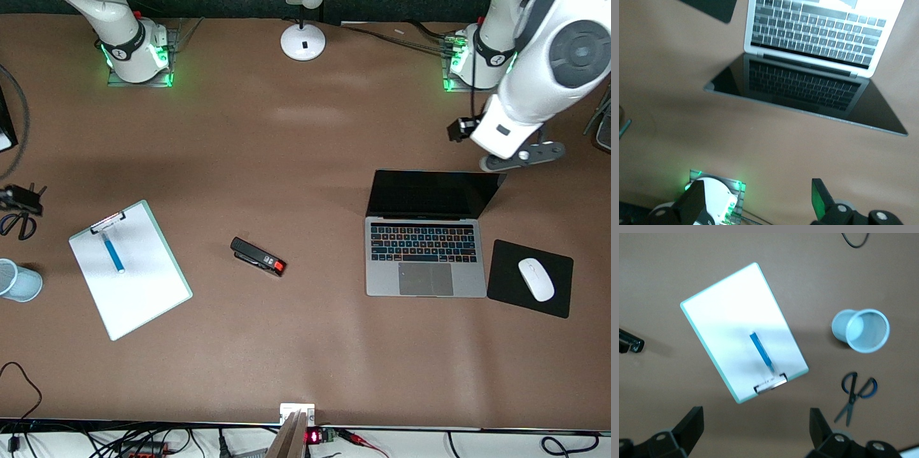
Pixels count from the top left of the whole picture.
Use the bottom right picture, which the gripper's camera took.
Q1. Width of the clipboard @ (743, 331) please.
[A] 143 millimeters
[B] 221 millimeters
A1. [B] 221 millimeters

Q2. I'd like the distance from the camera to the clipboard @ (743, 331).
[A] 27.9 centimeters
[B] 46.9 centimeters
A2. [B] 46.9 centimeters

